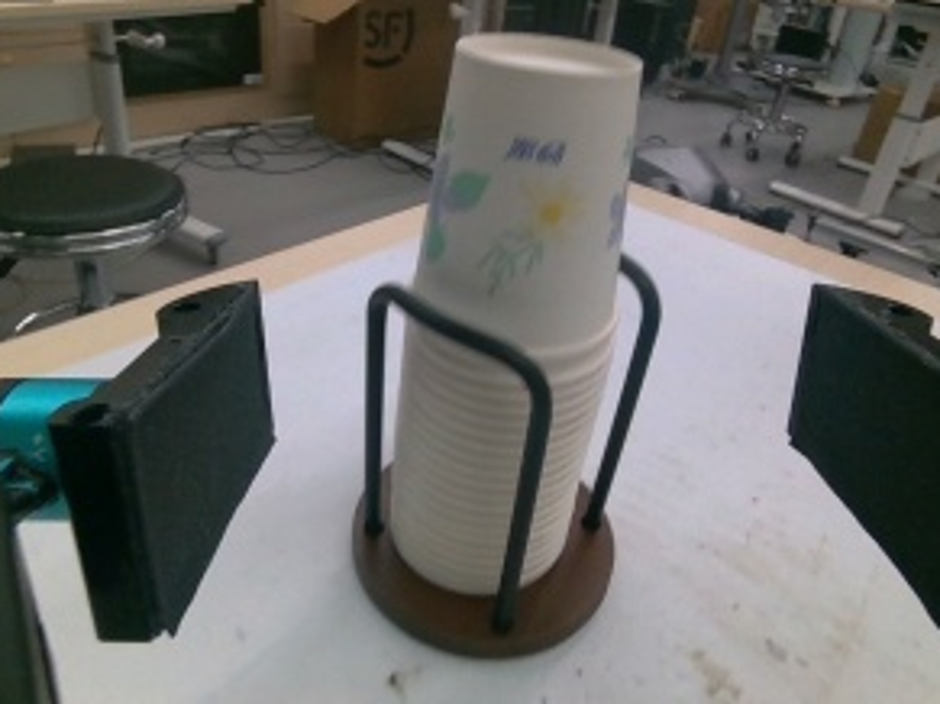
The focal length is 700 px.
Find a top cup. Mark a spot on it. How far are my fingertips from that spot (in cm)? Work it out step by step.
Where the fingertips would meet: pixel (532, 354), depth ≈ 11.2 cm
Top cup: pixel (518, 263), depth ≈ 19.7 cm
Ahead = object depth - fingertip depth = 19.7 - 11.2 = 8.5 cm
Right of the fingertips ≈ 0.4 cm
Down from the fingertips ≈ -2.1 cm
Distance = √(ahead² + right² + down²) = √(8.5² + 0.4² + (-2.1)²) = 8.8 cm
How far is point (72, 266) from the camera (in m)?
1.651
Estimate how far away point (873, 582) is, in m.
0.299
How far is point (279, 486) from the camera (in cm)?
31.0
